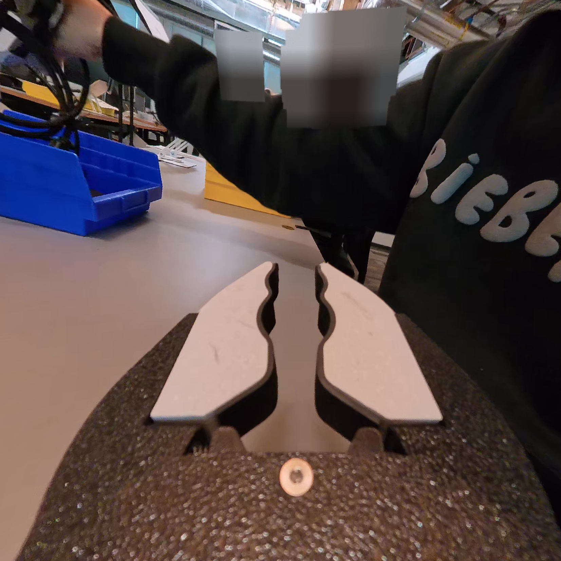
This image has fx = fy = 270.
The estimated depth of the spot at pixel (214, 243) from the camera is 48.9 cm.
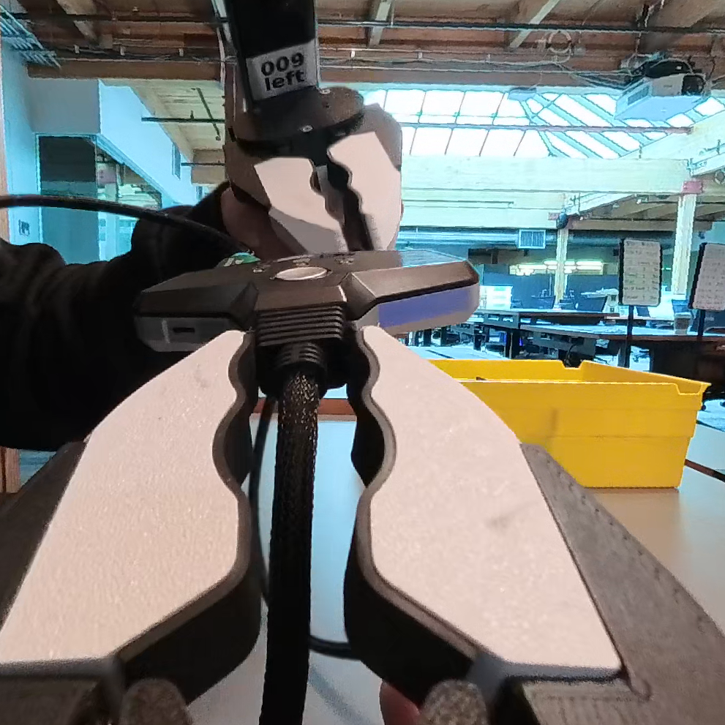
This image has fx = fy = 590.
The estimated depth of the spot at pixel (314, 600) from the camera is 33.2 cm.
